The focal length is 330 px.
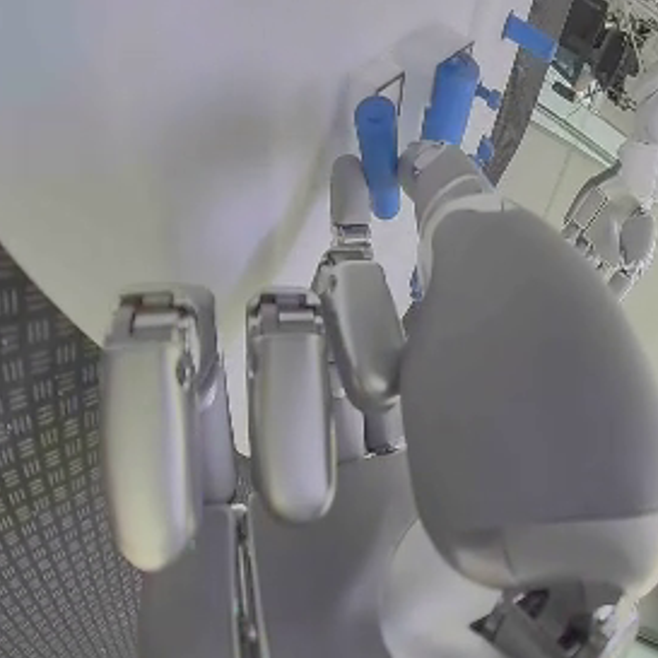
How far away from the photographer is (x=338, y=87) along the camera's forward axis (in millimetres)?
110

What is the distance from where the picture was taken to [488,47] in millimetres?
181

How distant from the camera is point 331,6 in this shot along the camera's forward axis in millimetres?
85

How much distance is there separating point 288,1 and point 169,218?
0.201ft

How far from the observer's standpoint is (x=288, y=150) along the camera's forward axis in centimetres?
11.1

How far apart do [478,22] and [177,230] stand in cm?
20.0

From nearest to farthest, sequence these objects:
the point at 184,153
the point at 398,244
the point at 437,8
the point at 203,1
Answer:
1. the point at 203,1
2. the point at 184,153
3. the point at 437,8
4. the point at 398,244

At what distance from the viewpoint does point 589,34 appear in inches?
35.60

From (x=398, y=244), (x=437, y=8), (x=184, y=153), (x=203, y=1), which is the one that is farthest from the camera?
(x=398, y=244)

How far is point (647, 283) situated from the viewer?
2.485 feet

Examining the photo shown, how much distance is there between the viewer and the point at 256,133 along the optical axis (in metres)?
0.10

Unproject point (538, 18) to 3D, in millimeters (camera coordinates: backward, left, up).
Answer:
(-252, -236, 296)

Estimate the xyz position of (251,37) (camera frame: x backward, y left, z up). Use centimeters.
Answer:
(-7.5, 2.5, 6.2)

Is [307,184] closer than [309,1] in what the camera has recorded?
No

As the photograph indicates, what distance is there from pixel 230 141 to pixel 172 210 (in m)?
0.02

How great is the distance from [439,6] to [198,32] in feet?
0.41

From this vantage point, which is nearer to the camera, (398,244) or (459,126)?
(459,126)

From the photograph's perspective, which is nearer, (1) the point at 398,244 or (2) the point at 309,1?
(2) the point at 309,1

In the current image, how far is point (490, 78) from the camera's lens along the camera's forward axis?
0.22 metres

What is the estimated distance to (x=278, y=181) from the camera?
11.7 cm

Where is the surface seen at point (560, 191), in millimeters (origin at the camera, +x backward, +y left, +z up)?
(-890, -802, 373)

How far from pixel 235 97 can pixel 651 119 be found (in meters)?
0.37

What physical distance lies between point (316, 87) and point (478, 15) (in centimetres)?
13.8
